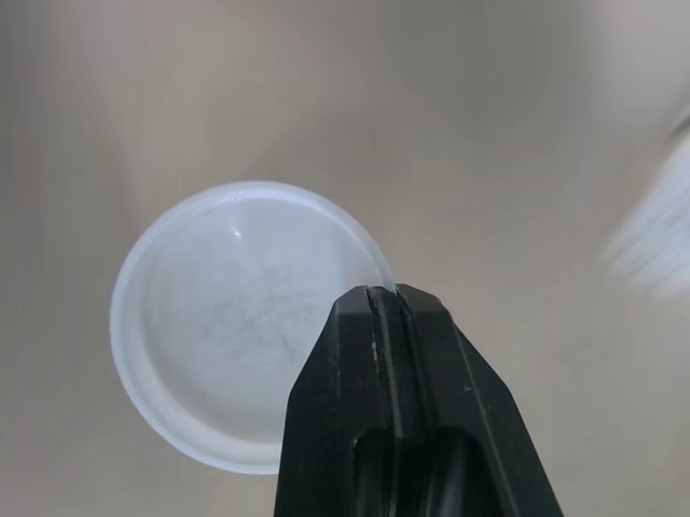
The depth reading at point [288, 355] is 11.0 cm.
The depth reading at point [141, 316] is 9.9 cm.
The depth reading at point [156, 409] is 9.8 cm.
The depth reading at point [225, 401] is 10.5 cm.
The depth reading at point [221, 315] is 10.6 cm.
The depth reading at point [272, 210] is 10.6 cm.
